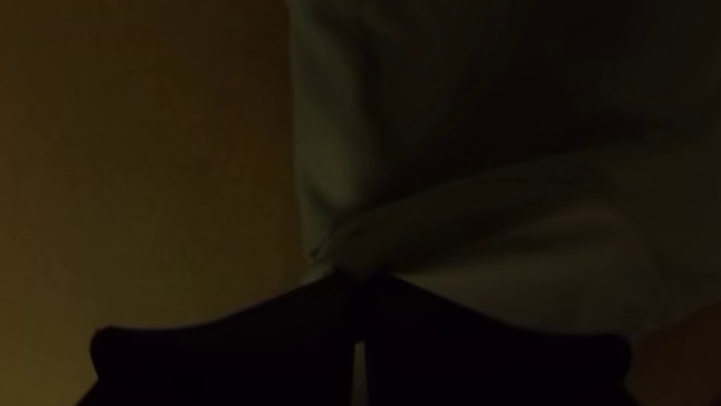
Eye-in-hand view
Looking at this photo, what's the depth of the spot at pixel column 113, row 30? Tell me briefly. Measured from the camera, the spot at pixel column 113, row 30 is 13.3 cm away.
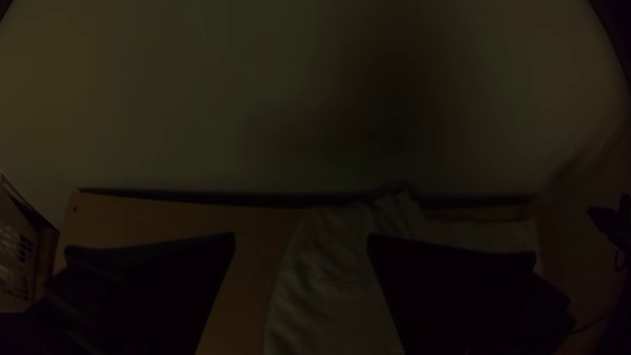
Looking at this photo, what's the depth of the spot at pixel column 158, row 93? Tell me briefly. Measured from the camera, the spot at pixel column 158, row 93 is 15.6 cm away.
